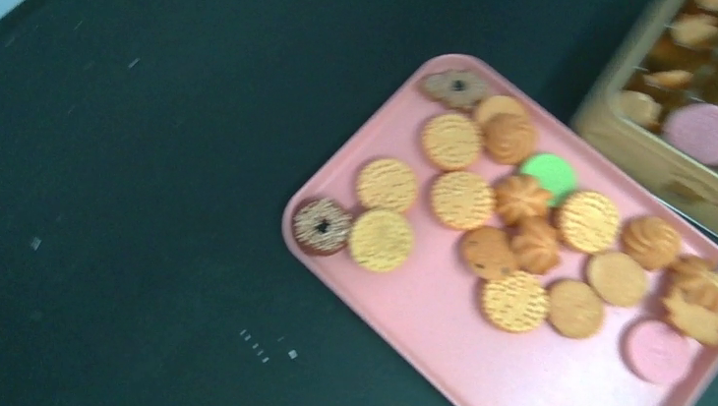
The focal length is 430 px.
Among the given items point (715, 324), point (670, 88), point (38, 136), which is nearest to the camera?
point (715, 324)

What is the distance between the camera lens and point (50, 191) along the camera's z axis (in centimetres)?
34.7

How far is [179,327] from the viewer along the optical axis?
320 mm

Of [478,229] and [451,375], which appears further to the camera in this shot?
[478,229]

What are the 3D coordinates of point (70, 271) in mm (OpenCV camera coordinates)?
(-229, 55, 330)

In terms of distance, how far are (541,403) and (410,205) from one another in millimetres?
169

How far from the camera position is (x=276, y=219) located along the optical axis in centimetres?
34.1

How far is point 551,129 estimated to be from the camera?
35.0cm

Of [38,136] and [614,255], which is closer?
[614,255]

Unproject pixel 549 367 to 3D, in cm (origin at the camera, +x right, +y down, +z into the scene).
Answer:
(13.8, 11.9, 31.1)

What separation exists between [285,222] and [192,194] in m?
0.086

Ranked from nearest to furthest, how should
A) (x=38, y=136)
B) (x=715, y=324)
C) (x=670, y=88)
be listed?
(x=715, y=324), (x=670, y=88), (x=38, y=136)

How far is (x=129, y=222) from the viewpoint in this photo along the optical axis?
0.340 m

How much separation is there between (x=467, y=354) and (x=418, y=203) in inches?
4.66

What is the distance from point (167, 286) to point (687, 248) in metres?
0.401

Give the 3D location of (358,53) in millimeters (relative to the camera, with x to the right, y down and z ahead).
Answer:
(-1, -132, 378)

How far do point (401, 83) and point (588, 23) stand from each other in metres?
0.178

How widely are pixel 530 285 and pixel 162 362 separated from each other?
27.9 centimetres

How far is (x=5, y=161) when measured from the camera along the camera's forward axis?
1.162 ft

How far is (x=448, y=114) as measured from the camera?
35.8 centimetres

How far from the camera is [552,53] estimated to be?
1.242ft

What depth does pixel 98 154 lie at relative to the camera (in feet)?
1.165
